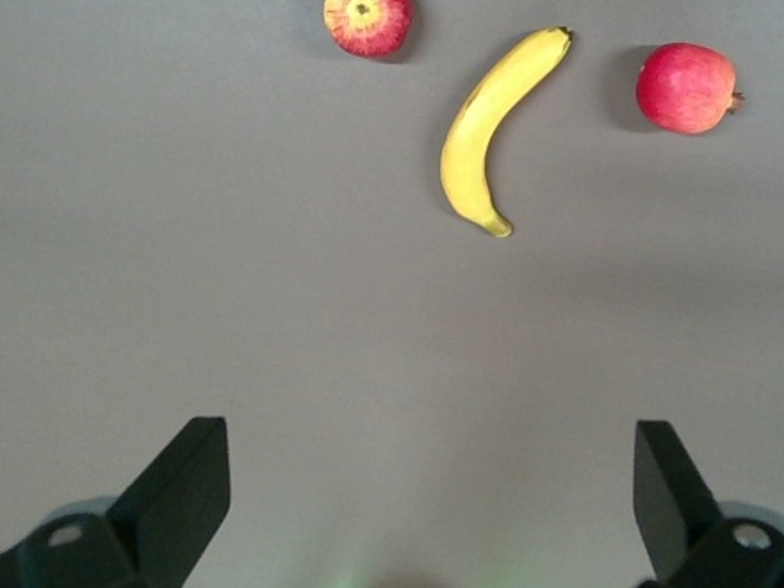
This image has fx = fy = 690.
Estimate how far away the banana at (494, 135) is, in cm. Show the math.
Real span ≈ 16.5 cm
Endpoints: (468, 219), (525, 37)
Span in the image = sqrt((525 - 468)^2 + (219 - 37)^2) = 191 px
Depth = focal length * real span / span in the image = 690 * 16.5 / 191 = 59.6 cm
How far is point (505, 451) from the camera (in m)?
0.69
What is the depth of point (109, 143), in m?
0.64
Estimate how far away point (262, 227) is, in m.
0.65
